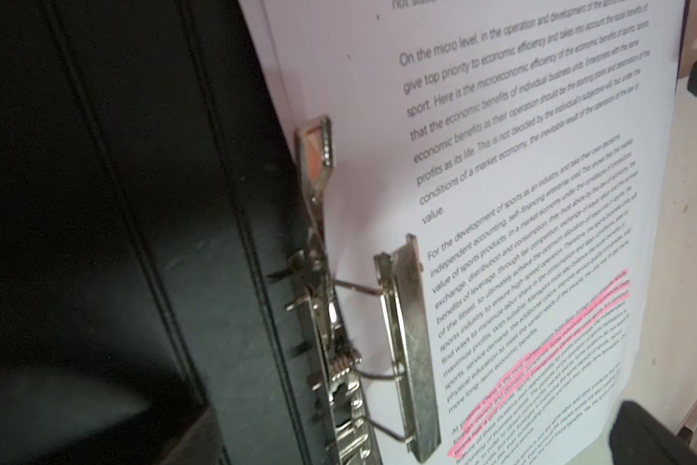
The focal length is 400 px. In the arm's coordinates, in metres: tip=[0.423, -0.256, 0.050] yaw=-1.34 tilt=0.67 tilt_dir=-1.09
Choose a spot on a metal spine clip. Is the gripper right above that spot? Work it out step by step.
Metal spine clip: pixel (399, 291)
Going straight down, the gripper lands at: (342, 366)
Gap right in the image ~ 0.011 m
Gap up in the image ~ 0.025 m
Image right, in the arm's axes = (cos(yaw), sin(yaw)) = (cos(-1.34), sin(-1.34)) = (0.229, -0.973)
Image up, in the arm's axes = (-sin(yaw), cos(yaw)) = (0.973, 0.229)
Move = gap right * image right + gap up * image up = 0.011 * (0.229, -0.973) + 0.025 * (0.973, 0.229) = (0.027, -0.005) m
Goal = tip + move = (0.423, -0.256) + (0.027, -0.005) = (0.450, -0.261) m
Distance to move = sqrt(0.027**2 + (-0.005)**2) = 0.027 m
Lined up (within 0.02 m)? 0.027 >= 0.02, so no
